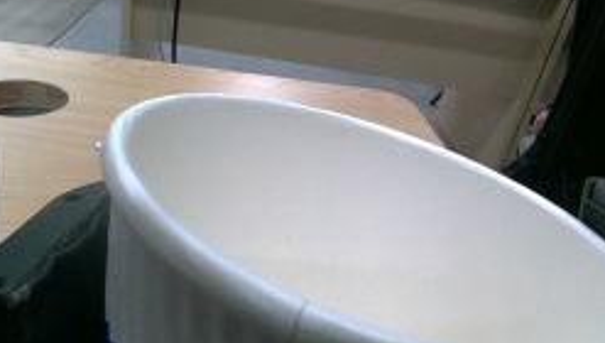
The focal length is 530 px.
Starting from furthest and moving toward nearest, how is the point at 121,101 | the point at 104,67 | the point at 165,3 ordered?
the point at 165,3
the point at 104,67
the point at 121,101

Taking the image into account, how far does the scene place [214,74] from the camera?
1.228 ft

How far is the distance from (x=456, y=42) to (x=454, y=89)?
141mm

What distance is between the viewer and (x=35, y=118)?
275 millimetres

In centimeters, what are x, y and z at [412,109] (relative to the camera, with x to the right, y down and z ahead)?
(8.0, -4.5, 38.3)

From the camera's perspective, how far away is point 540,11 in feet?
4.865

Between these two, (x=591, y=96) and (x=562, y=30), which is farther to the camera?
(x=562, y=30)

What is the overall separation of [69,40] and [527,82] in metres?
1.766

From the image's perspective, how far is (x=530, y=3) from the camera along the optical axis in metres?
1.471

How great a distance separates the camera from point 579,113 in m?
1.188

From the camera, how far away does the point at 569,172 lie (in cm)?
126.0

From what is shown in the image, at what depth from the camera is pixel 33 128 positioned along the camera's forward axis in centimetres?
26.6

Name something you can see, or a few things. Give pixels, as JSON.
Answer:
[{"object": "paper cup", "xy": [368, 248]}]

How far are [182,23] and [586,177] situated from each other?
108.5 cm

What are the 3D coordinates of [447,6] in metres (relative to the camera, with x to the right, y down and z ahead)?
(0.397, -0.453, 1.456)

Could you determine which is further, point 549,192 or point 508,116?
point 508,116

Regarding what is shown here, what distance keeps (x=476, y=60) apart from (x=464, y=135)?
0.459 metres

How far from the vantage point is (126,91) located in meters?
0.323
